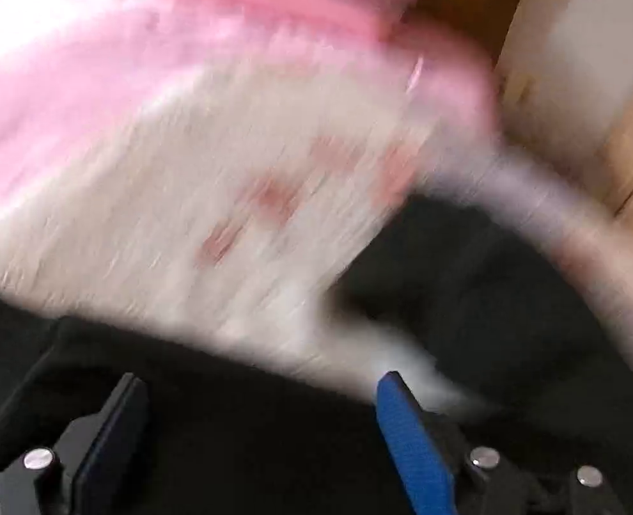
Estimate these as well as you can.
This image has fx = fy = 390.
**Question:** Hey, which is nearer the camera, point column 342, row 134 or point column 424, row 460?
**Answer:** Point column 424, row 460

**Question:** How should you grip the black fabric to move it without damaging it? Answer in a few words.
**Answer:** Pinch a fold and lift gently.

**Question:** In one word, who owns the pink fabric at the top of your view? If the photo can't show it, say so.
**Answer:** Unknown

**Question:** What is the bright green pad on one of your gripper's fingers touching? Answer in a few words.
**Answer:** The pad is blue, not green.

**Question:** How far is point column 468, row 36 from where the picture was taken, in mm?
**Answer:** ~1196 millimeters

